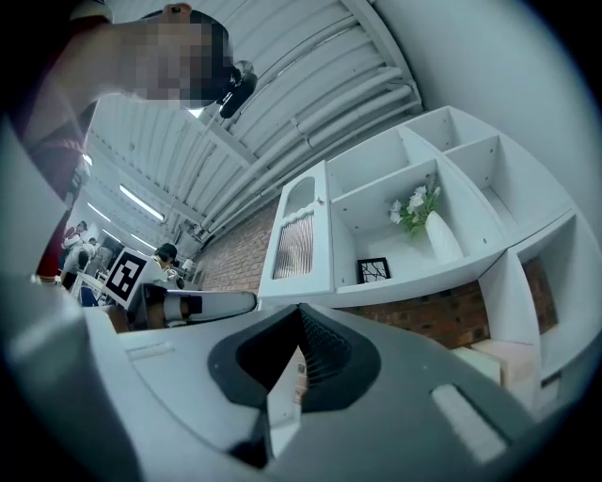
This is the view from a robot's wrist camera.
(1) Do you think the spot at (270, 263) or the spot at (331, 146) is closer to the camera?
Solution: spot at (270, 263)
(2) Judging by depth only, is the spot at (184, 223) nearer to the viewer than the spot at (207, 267)? Return a boolean.
Solution: False
(3) Need depth of the spot at (185, 201) from the camera. Measure in cm. Just the number.
Solution: 235.0
(4) In terms of depth, which comes first from the camera: the spot at (232, 328) or the spot at (356, 298)?
Solution: spot at (232, 328)
